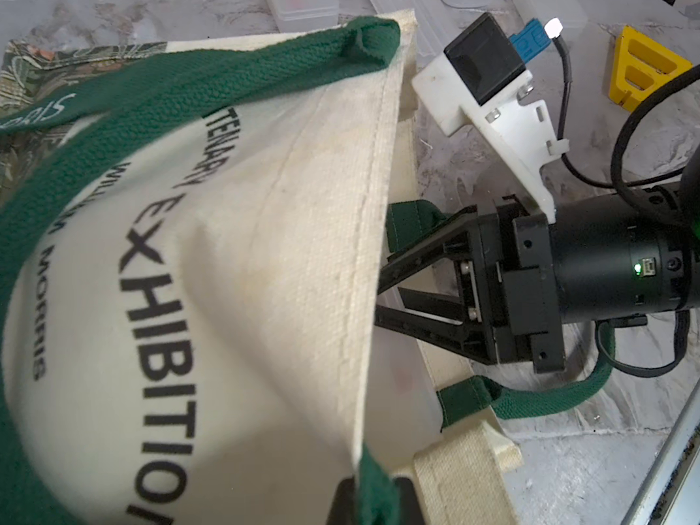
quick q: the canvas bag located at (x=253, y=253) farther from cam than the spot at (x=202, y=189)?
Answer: no
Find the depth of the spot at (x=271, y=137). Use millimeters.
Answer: It's 164 mm away.
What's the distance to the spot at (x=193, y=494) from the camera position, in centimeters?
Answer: Around 11.4 cm.
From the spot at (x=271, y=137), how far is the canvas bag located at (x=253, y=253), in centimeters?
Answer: I'd say 5.5 cm.
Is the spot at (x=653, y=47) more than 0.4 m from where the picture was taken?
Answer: yes
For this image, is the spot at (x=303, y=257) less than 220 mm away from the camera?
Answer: yes
